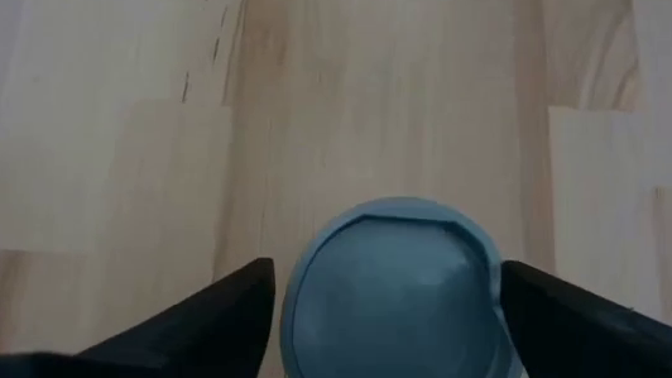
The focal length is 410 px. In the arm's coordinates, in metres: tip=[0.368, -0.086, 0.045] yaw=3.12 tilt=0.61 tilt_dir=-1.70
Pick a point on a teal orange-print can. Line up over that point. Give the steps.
Teal orange-print can: at (394, 316)
Going straight down, the gripper lands at: (396, 283)
Offset right in the image ≈ -0.001 m
Offset up in the image ≈ -0.009 m
Image right, in the arm's axes = (cos(yaw), sin(yaw)) = (cos(3.12), sin(3.12)) = (-1.000, 0.022)
Image up, in the arm's axes = (-sin(yaw), cos(yaw)) = (-0.022, -1.000)
Move = offset right × image right + offset up × image up = -0.001 × (-1.000, 0.022) + (-0.009) × (-0.022, -1.000) = (0.001, 0.009) m
Target = tip + move = (0.368, -0.086) + (0.001, 0.009) = (0.369, -0.077) m
Distance to move = √(0.001² + 0.009²) = 0.009 m
Lined up before moving (within 0.02 m)? 0.009 < 0.02, so yes
